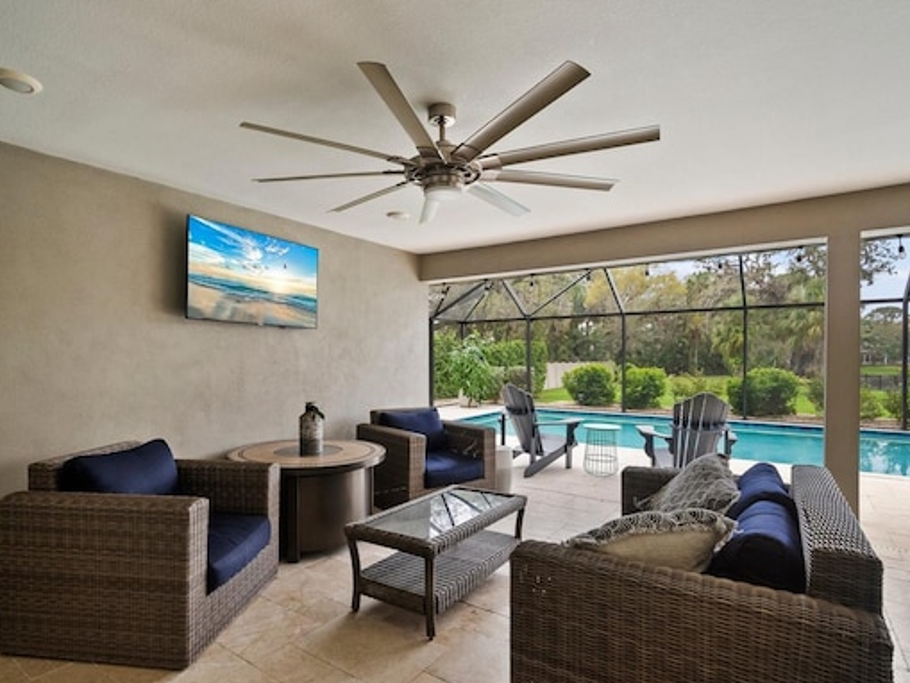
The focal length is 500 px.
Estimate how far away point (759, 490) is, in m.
1.905
